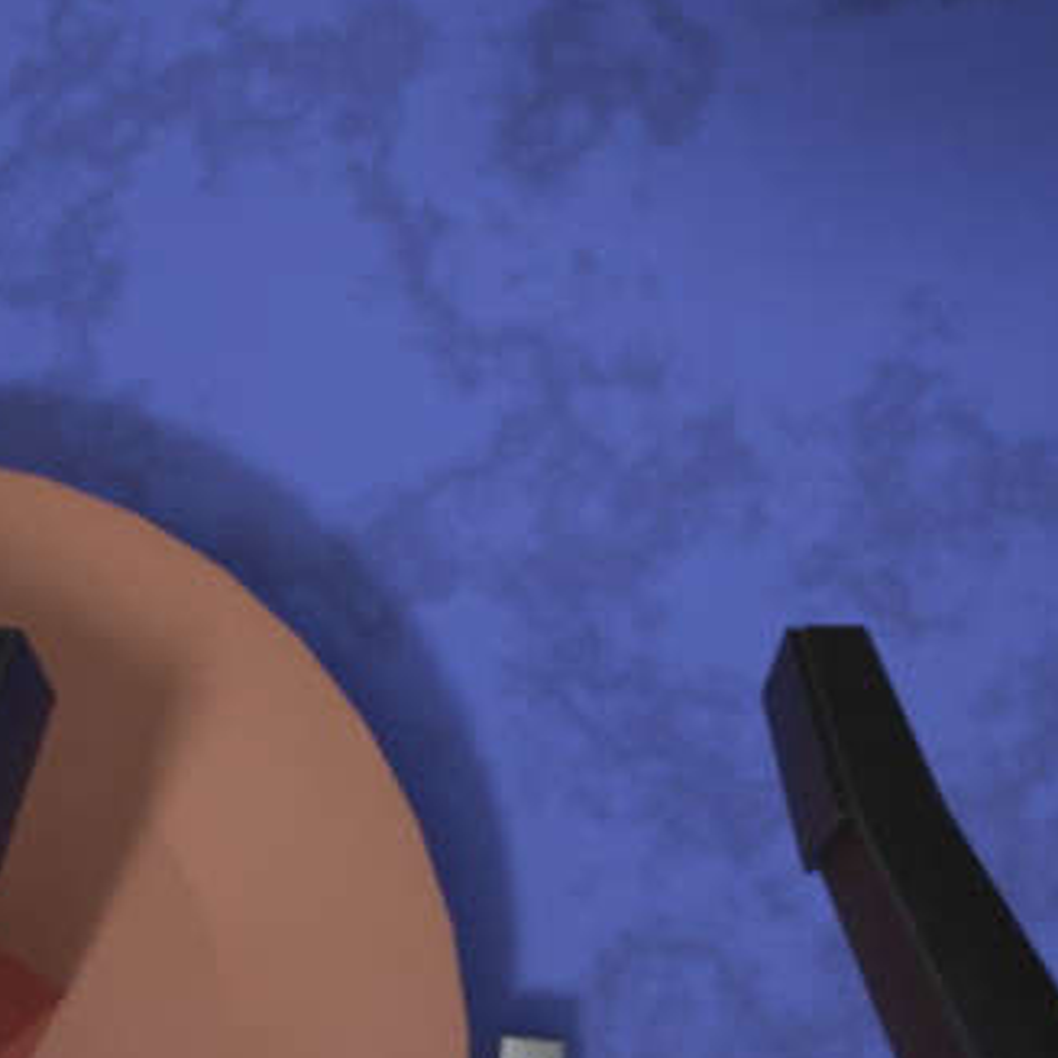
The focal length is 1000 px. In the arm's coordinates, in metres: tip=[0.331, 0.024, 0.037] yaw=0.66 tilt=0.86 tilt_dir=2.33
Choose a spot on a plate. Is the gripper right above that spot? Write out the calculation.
Plate: at (131, 881)
Going straight down, the gripper lands at: (475, 617)
Error right in the image: about -0.072 m
Error up in the image: about -0.055 m
Image right, in the arm's axes = (cos(yaw), sin(yaw)) = (cos(0.66), sin(0.66)) = (0.790, 0.613)
Image up, in the arm's axes = (-sin(yaw), cos(yaw)) = (-0.613, 0.790)
Move = error right * image right + error up * image up = -0.072 * (0.790, 0.613) + (-0.055) * (-0.613, 0.790) = (-0.023, -0.088) m
Goal = tip + move = (0.331, 0.024) + (-0.023, -0.088) = (0.308, -0.064) m
Distance to move = sqrt((-0.023)^2 + (-0.088)^2) = 0.091 m
Lined up (within 0.02 m)? 0.091 >= 0.02, so no
